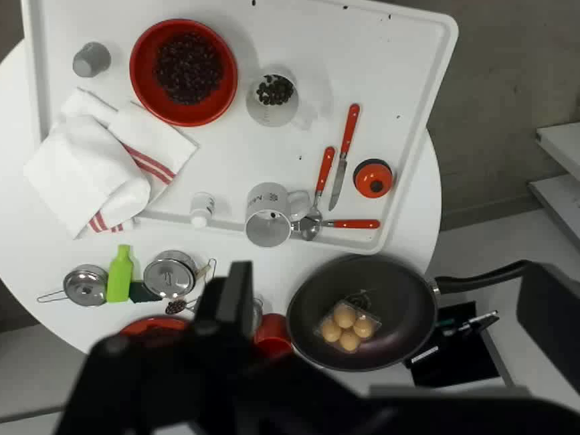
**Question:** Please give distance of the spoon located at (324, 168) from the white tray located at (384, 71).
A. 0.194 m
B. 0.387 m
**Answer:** A

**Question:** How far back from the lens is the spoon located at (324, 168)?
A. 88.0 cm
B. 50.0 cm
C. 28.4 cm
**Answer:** A

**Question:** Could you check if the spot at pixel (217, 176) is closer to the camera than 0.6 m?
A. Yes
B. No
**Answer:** B

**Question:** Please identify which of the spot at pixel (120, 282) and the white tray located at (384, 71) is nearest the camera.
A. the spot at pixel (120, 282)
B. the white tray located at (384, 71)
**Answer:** B

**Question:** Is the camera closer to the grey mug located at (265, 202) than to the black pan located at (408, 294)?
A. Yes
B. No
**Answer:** A

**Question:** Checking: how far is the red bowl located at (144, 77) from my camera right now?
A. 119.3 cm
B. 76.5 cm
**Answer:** B

